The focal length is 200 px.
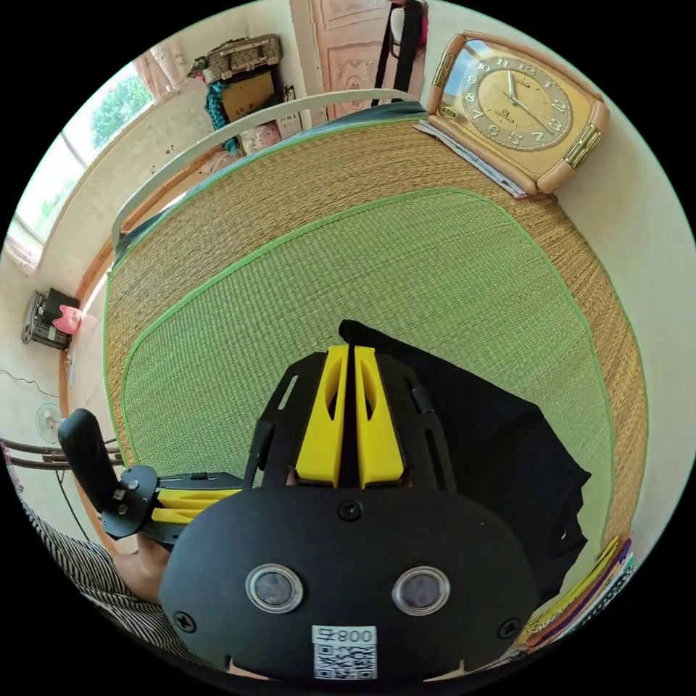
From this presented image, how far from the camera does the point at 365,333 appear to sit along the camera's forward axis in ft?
0.378

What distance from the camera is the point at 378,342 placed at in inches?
4.48
